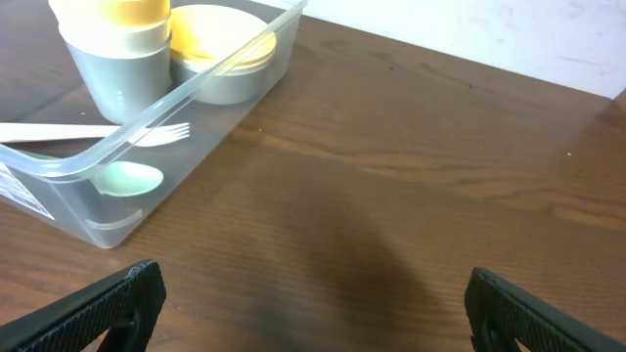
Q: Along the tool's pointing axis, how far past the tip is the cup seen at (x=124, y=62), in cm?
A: 16.8 centimeters
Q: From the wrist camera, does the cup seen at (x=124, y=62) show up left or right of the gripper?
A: Left
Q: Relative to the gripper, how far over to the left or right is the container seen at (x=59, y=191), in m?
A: Left: 0.127 meters
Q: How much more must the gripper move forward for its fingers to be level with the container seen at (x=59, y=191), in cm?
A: 6.8 centimeters
